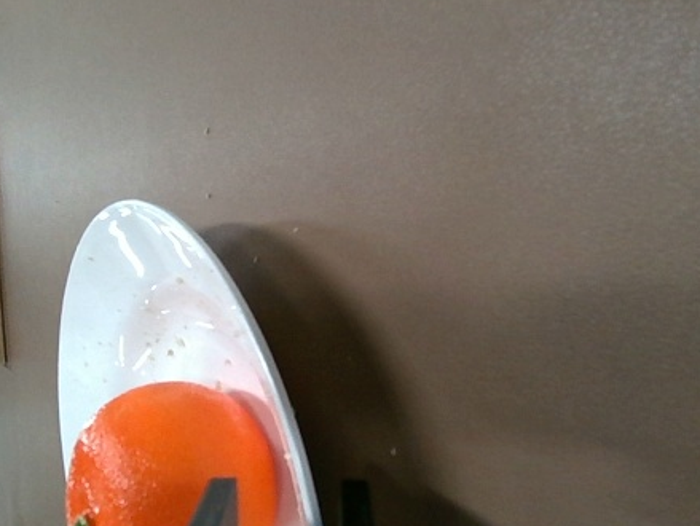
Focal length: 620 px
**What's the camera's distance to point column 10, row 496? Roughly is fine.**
Roughly 63 cm

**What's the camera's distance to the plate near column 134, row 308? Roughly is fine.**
Roughly 26 cm

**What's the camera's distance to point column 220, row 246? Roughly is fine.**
Roughly 24 cm

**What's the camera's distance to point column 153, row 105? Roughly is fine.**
Roughly 28 cm

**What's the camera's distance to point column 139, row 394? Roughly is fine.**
Roughly 19 cm

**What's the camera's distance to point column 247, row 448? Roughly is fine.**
Roughly 18 cm

